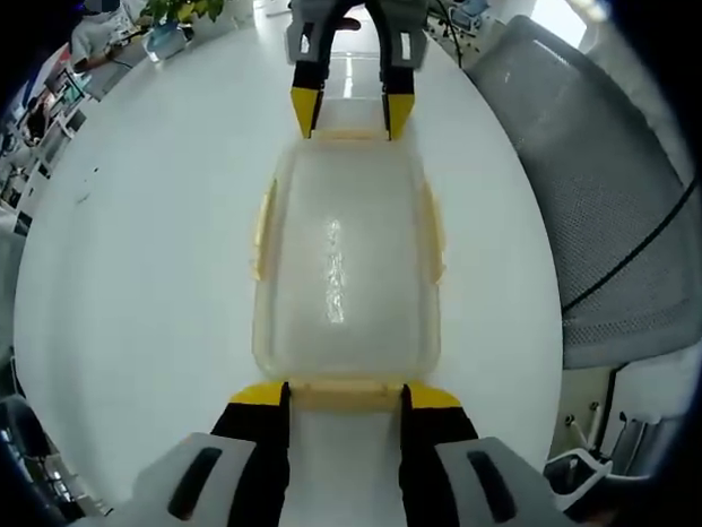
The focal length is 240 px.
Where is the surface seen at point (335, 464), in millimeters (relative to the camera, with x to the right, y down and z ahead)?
(-9, 122, 107)

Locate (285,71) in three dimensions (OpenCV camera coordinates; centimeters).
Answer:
(-8.4, -25.3, 23.0)

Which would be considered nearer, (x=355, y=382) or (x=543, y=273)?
(x=355, y=382)

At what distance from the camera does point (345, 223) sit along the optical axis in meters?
0.156

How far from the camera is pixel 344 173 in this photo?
0.558 feet

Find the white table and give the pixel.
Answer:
(137, 287)

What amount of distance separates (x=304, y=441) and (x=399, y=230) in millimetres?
148

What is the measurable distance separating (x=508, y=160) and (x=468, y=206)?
0.096 m

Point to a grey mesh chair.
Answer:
[606, 219]

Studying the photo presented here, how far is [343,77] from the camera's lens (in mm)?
222

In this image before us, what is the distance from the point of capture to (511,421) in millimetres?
114

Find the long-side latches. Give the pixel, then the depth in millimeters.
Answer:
(265, 225), 152 millimeters

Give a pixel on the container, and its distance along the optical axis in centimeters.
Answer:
(340,270), 14.6 centimeters

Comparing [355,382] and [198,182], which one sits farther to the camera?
[198,182]

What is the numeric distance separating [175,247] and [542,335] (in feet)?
0.960

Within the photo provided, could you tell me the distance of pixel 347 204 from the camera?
161mm

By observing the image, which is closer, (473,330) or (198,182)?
(473,330)

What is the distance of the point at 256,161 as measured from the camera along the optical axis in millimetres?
174

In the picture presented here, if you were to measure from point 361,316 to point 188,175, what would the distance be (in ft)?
0.638

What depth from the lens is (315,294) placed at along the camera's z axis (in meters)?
0.141

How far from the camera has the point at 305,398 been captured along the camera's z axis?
4.37 inches
